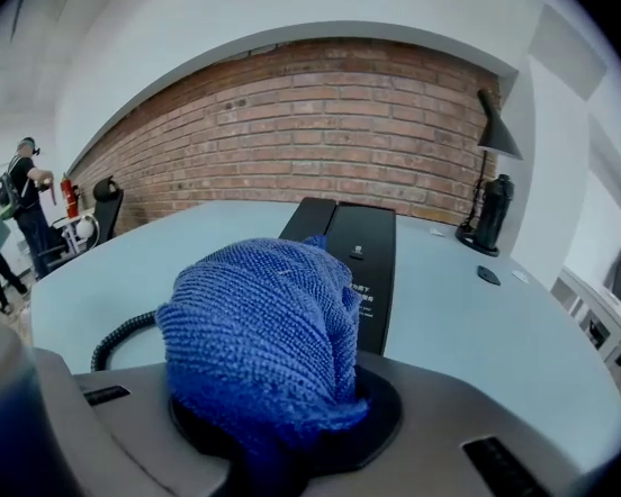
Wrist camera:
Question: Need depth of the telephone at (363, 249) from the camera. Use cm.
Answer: The depth is 14.0 centimeters.

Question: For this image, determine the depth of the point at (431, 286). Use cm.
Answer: Its depth is about 24.5 centimeters.

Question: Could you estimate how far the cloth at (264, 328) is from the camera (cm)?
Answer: Estimated at 5.1 centimeters.

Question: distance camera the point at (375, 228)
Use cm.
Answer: Looks like 15.3 centimeters.

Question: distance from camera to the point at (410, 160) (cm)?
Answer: Estimated at 54.6 centimeters.

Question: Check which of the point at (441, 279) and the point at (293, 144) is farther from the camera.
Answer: The point at (293, 144) is further.

